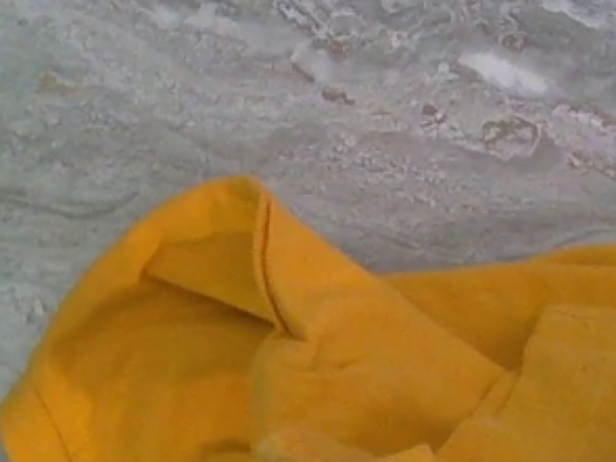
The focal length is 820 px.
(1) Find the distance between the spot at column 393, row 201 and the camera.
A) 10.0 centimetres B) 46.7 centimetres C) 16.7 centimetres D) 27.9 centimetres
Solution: D
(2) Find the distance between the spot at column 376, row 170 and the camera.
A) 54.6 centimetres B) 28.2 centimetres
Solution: B
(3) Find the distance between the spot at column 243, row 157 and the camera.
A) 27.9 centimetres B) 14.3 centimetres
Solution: A
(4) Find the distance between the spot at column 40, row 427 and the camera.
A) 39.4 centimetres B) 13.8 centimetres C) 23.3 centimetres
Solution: C
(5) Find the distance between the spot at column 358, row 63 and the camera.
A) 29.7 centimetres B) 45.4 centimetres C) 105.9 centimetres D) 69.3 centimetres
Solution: A
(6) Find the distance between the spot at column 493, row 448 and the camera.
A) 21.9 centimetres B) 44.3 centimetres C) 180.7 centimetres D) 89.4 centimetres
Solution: A
